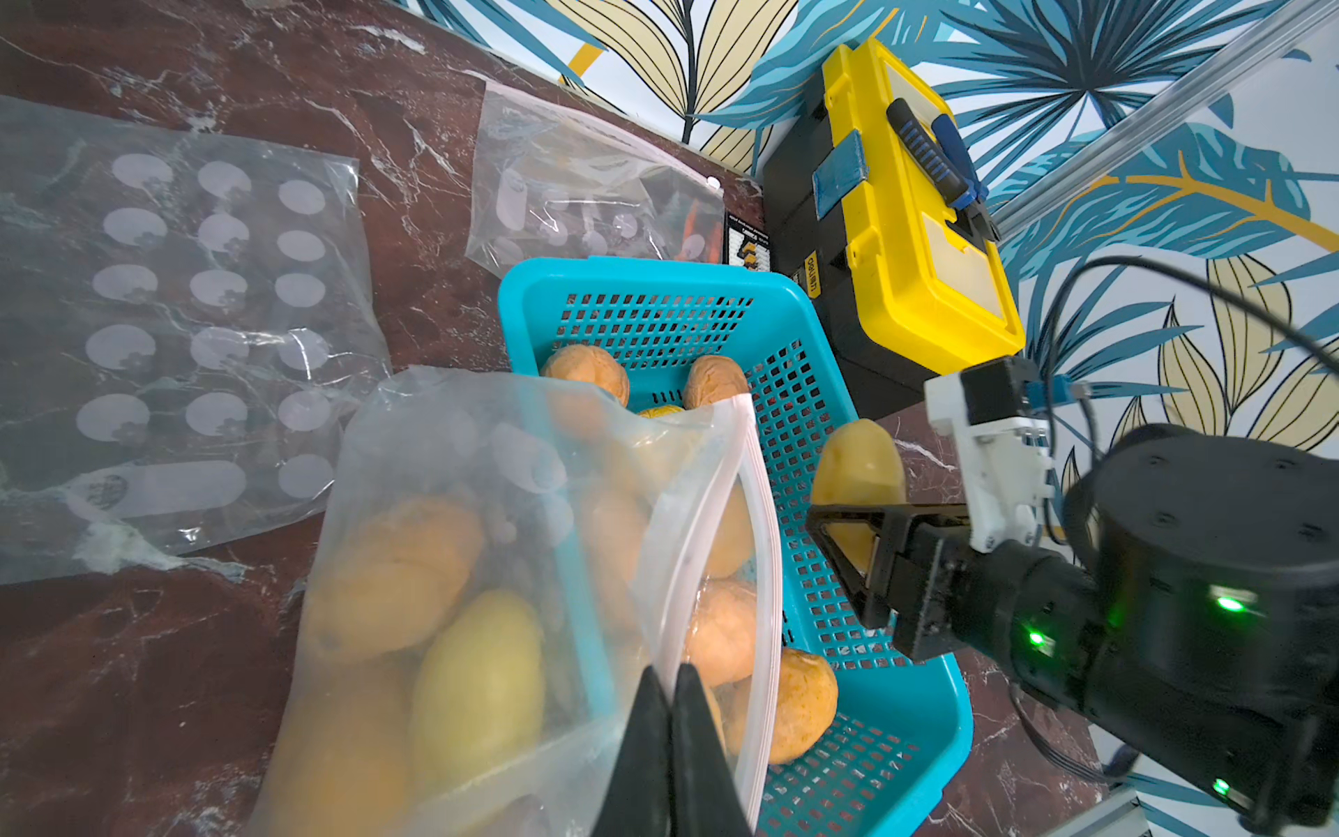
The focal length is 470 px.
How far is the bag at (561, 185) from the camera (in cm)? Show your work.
Real size ≈ 25.0 cm
Edge pixels: (472, 177), (723, 200)
Size in pixels = √((723 - 472)² + (200 - 177)²) = 252 px
Distance from the camera = focal length · real size / size in pixels = 470 · 25.0 / 252 = 46.6 cm
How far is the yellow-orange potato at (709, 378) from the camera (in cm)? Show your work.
Real size ≈ 5.1 cm
Edge pixels: (684, 386), (741, 370)
Size in pixels = √((741 - 684)² + (386 - 370)²) = 59 px
Distance from the camera = focal length · real size / size in pixels = 470 · 5.1 / 59 = 40.6 cm
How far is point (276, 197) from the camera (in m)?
0.311
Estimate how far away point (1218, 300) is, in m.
0.554
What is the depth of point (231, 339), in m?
0.278
